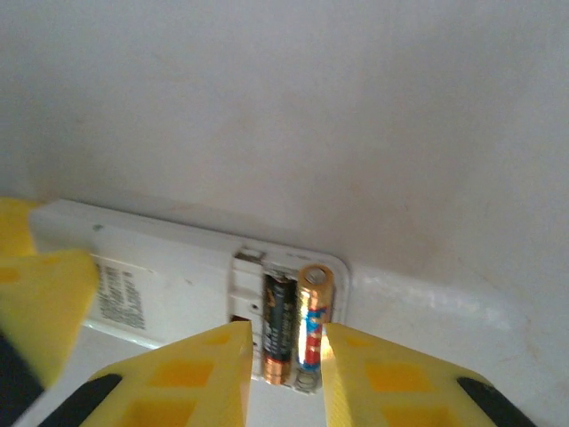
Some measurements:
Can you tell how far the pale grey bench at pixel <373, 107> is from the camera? about 0.09 m
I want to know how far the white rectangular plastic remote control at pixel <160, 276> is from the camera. about 0.12 m
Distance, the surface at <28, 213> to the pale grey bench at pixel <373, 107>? about 0.14 m
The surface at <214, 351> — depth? about 0.07 m
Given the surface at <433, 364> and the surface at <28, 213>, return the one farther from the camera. the surface at <28, 213>
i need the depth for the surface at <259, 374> about 0.13 m
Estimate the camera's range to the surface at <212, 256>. about 0.11 m
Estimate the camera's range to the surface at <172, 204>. about 0.13 m
